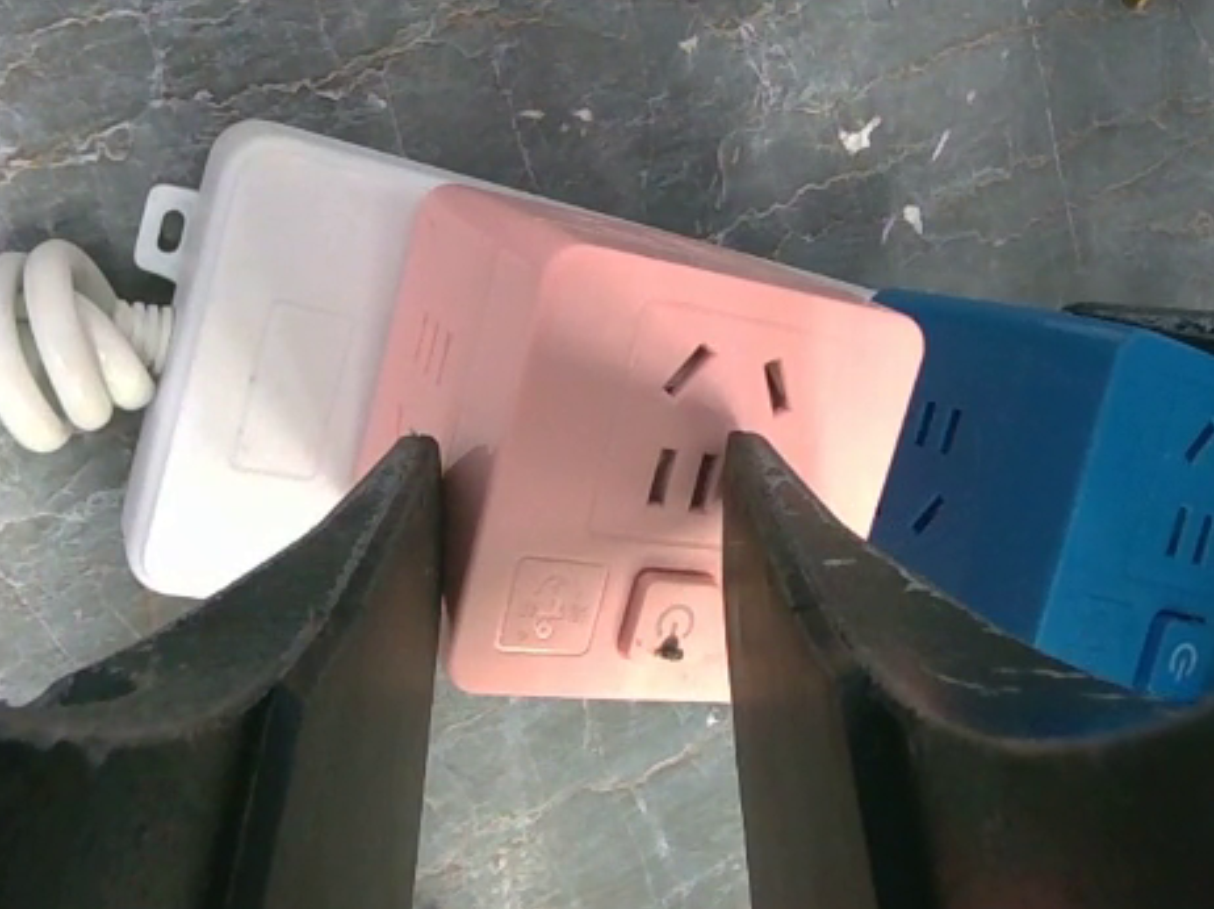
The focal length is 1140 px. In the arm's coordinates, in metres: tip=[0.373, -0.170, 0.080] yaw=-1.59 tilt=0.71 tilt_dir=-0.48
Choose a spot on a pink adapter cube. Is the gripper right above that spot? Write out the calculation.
Pink adapter cube: pixel (697, 400)
Going straight down, the gripper lands at: (581, 463)
Error right in the image ≈ 0.013 m
Error up in the image ≈ 0.009 m
Image right, in the arm's axes = (cos(yaw), sin(yaw)) = (cos(-1.59), sin(-1.59)) = (-0.019, -1.000)
Image up, in the arm's axes = (-sin(yaw), cos(yaw)) = (1.000, -0.019)
Move = error right × image right + error up × image up = 0.013 × (-0.019, -1.000) + 0.009 × (1.000, -0.019) = (0.009, -0.013) m
New position = tip + move = (0.373, -0.170) + (0.009, -0.013) = (0.382, -0.183) m
Distance to move = √(0.009² + (-0.013)²) = 0.016 m
Lined up (within 0.02 m)? 0.016 < 0.02, so yes
